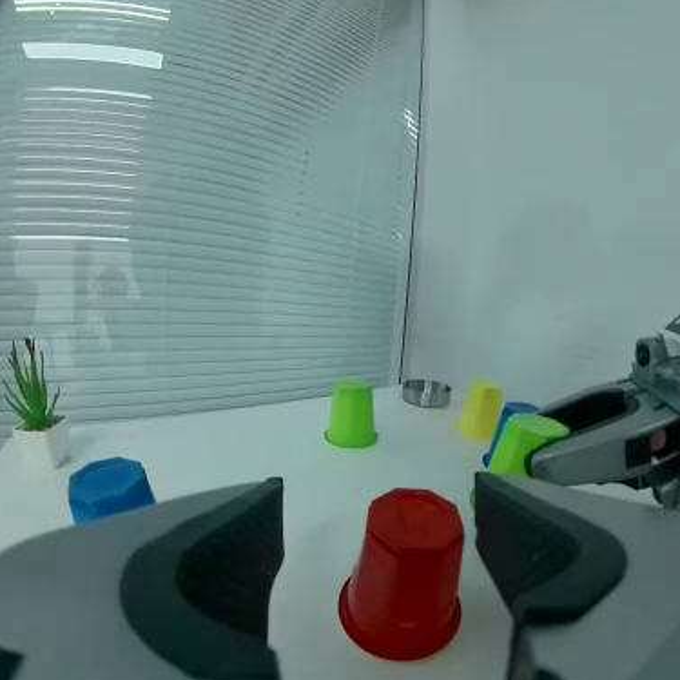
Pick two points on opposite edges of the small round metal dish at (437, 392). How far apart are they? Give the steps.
Real size ≈ 9.4 cm
Edges: (403, 393), (450, 393)
Apparent size = 450 - 403 = 47 px
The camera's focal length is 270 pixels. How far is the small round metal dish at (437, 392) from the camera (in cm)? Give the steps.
Distance from the camera = focal length × real size / apparent size = 270 × 9.4 / 47 = 54.0 cm
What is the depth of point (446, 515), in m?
0.116
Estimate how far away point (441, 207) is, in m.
0.663
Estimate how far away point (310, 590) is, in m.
0.141
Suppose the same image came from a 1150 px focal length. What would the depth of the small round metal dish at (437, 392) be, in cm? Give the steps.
Distance from the camera = focal length × real size / apparent size = 1150 × 9.4 / 47 = 230.0 cm
